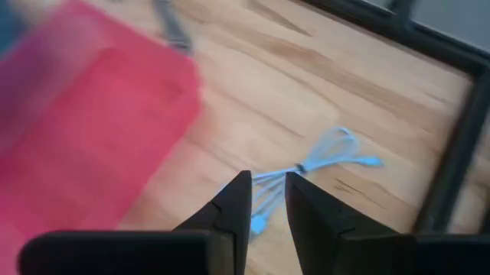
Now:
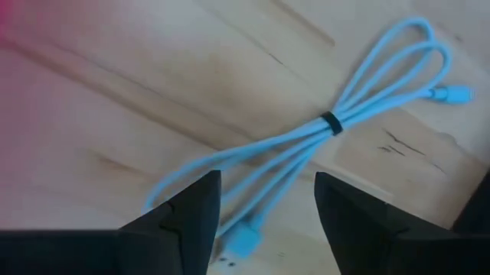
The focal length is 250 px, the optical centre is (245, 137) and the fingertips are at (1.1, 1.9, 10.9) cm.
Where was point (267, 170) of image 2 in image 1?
[268, 189]
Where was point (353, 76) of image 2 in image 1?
[311, 150]
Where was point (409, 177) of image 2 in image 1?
[358, 207]
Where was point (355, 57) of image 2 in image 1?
[312, 142]
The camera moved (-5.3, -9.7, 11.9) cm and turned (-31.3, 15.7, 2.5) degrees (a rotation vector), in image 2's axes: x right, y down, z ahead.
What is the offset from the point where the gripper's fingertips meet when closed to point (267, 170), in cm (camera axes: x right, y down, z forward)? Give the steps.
Same point in image 1: (268, 189)
Lens distortion: small
With the camera's turn undone = (268, 189) rotated by (31.3, -15.7, -2.5) degrees = (196, 48)
Disparity in y = 48 - 170 = -122 px
Pixels from centre = 48 - 137 = -89 px
Depth = (focal length * move down - pixels from centre * move ahead) / disparity = (250 * (-9.7) - (-89) * 11.9) / (-122) = (-2425 - (-1059.1)) / (-122) = -1365.9 / (-122) = 11.2 cm
Right of the camera = (x - centre x) * depth / focal length = (267 - 245) * 11.2 / 250 = 1.0 cm
Down from the camera = (y - centre y) * depth / focal length = (170 - 137) * 11.2 / 250 = 1.5 cm
From the fingertips = (right, down, depth) - fingertips = (1.0, 1.5, 11.2) - (1.1, 1.9, 10.9) = (-0.1, -0.4, 0.3) cm
If I closed now, would that point be between the fingertips? yes
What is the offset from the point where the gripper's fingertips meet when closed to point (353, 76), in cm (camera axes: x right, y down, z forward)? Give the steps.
Same point in image 1: (311, 150)
Lens distortion: small
With the camera's turn undone = (311, 150) rotated by (31.3, -15.7, -2.5) degrees = (241, 2)
Disparity in x = 241 - 353 = -112 px
Pixels from centre = 241 - 245 = -4 px
Depth = (focal length * move right - pixels from centre * move ahead) / disparity = (250 * (-5.3) - (-4) * 11.9) / (-112) = (-1325 - (-47.6)) / (-112) = -1277.4 / (-112) = 11.4 cm
Right of the camera = (x - centre x) * depth / focal length = (353 - 245) * 11.4 / 250 = 4.9 cm
Down from the camera = (y - centre y) * depth / focal length = (76 - 137) * 11.4 / 250 = -2.8 cm
From the fingertips = (right, down, depth) - fingertips = (4.9, -2.8, 11.4) - (1.1, 1.9, 10.9) = (3.8, -4.7, 0.5) cm
If I closed now, would that point be between the fingertips? no
